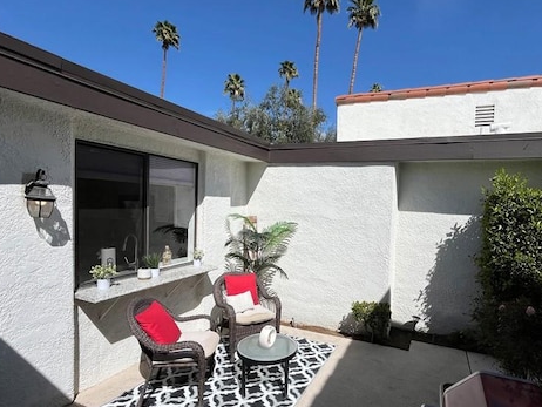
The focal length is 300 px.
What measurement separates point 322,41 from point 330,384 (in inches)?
734

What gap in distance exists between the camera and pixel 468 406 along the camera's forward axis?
4.85 ft

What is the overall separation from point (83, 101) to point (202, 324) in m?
3.20

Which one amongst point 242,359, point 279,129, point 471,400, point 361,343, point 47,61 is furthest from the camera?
point 279,129

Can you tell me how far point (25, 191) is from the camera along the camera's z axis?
3.48 meters

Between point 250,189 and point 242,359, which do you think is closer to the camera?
point 242,359

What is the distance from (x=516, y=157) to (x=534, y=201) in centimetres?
85

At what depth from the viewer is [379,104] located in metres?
7.82

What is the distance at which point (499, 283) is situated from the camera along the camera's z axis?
14.2ft

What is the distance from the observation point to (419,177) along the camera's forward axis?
5.79 m

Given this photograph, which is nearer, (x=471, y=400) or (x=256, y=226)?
(x=471, y=400)

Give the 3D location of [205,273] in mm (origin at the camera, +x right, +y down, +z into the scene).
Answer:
(-1245, 1411, 6067)

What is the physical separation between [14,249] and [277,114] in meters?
14.4

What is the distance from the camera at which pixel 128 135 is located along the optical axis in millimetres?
4724

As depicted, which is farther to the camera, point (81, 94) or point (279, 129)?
point (279, 129)

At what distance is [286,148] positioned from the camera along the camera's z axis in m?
6.50

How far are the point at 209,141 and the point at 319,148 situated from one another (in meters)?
2.21

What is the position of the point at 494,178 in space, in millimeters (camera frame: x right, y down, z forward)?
(3766, -417, 4622)

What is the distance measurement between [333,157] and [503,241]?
10.8 ft

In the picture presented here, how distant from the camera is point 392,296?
598cm

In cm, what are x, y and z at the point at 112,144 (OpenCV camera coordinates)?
(-217, -80, 453)

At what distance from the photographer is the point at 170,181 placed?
5.52 metres

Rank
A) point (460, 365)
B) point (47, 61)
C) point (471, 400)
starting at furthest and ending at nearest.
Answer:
point (460, 365)
point (47, 61)
point (471, 400)
